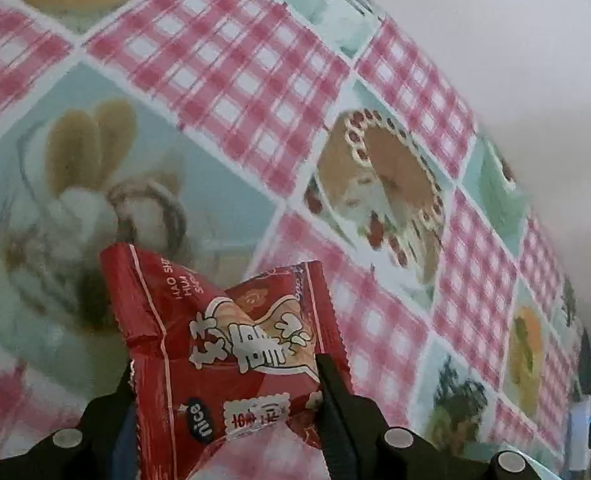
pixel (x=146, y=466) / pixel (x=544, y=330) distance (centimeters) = 43.4
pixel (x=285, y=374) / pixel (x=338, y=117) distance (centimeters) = 17.0
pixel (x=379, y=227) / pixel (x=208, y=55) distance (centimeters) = 13.1
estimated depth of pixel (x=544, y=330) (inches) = 14.7
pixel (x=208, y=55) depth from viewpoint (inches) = 7.2
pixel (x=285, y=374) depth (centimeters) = 9.8
